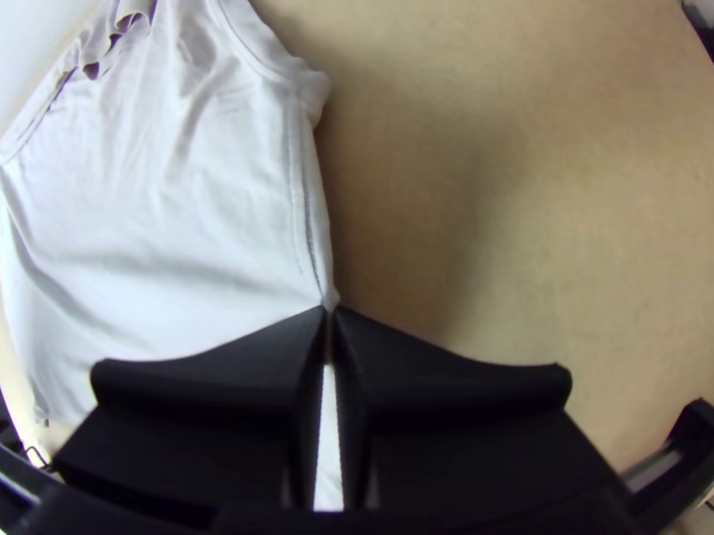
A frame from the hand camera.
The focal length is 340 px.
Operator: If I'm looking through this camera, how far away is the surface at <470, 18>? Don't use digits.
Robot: one hundred fifty-four millimetres
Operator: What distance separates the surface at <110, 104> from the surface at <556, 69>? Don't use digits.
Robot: three hundred thirty-eight millimetres
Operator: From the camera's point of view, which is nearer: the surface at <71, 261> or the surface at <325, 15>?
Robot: the surface at <325, 15>
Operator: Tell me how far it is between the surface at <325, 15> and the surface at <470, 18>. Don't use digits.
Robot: ninety-three millimetres
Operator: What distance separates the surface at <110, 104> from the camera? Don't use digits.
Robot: two hundred eleven millimetres
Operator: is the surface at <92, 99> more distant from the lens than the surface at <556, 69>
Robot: yes
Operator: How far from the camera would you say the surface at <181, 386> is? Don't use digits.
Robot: thirty-eight millimetres
